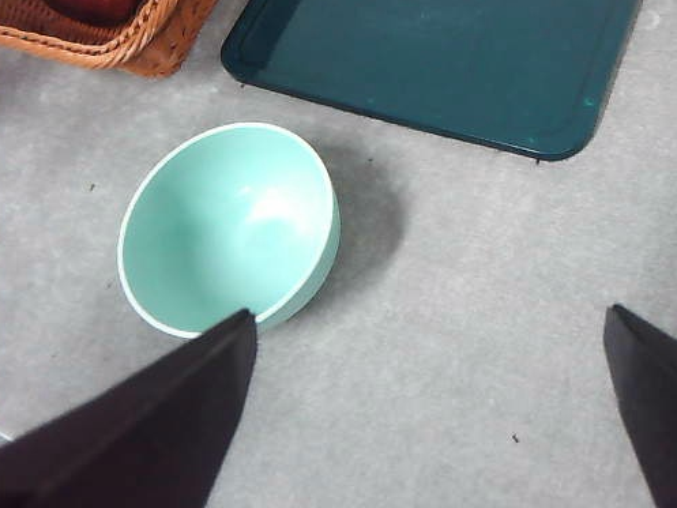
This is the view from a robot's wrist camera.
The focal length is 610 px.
sideways move to the dark tray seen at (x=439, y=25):
0.6 cm right.
the teal bowl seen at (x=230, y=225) z-depth:
38.6 cm.
the dark tray approach depth from fingertips:
32.0 cm.
up/down move to align with the dark tray (tool frame):
1.9 cm up.
